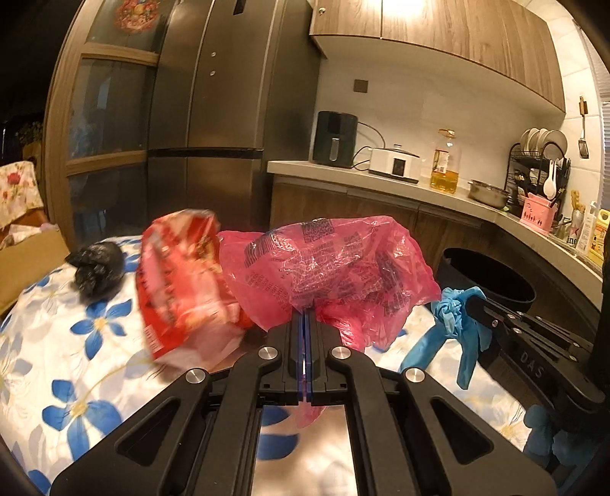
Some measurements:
Compute the depth of point 266,265 in camera coordinates. Measure in inches. Tell me briefly.
Answer:
Roughly 4.7 inches.
Who is nearer to the camera, the crumpled pink plastic bag located at 336,267 or the red snack bag located at 178,282? Answer in a sentence.
Answer:
The crumpled pink plastic bag is nearer.
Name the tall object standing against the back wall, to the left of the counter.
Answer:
A refrigerator
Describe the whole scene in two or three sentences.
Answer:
A gripper reaches over a table covered with a white cloth printed with blue flowers, where there are plastic bags in pink, red and black. To the right, a second black device has a light blue glove hanging from it. Behind the table are a tall dark refrigerator, wooden cabinets and a counter holding appliances, a bottle of yellow liquid and a dish rack.
Find the depth of point 450,203. Measure in inches. Tell me briefly.
Answer:
Estimated at 30.3 inches.
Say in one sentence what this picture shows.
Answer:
A black gripper holds a crumpled pink plastic bag over a table with a floral cloth in a kitchen.
